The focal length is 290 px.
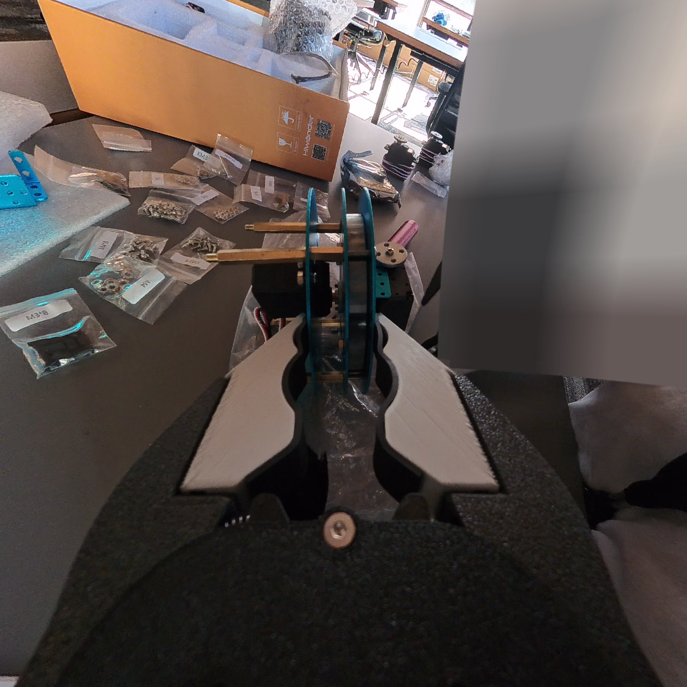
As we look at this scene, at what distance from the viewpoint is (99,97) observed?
30.7cm

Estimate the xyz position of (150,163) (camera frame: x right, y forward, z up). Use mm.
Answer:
(-201, 300, 188)

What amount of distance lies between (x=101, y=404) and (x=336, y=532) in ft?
0.579

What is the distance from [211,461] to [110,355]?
0.163 m

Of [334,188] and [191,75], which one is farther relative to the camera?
[334,188]

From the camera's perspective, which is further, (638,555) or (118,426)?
(638,555)

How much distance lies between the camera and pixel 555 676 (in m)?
0.037

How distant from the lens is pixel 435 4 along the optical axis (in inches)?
160.12

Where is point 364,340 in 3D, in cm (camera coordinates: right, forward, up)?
(1.0, 13.2, 0.1)

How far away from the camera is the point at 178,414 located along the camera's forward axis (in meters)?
0.173

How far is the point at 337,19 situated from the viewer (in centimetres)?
45.9

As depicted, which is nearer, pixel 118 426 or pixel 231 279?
pixel 118 426

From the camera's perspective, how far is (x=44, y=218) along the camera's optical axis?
0.220 meters

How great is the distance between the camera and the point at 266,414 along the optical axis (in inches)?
3.13

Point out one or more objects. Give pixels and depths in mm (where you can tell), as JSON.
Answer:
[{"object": "orange box", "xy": [193, 78], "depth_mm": 295}, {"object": "crumpled clear plastic sheet", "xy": [342, 420]}, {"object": "blue bracket", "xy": [22, 186], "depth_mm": 208}, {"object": "grey table", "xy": [74, 427], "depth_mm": 154}, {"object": "blue disc assembly", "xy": [340, 267]}]

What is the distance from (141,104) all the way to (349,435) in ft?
1.337

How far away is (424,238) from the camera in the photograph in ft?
1.230

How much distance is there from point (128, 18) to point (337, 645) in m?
0.583
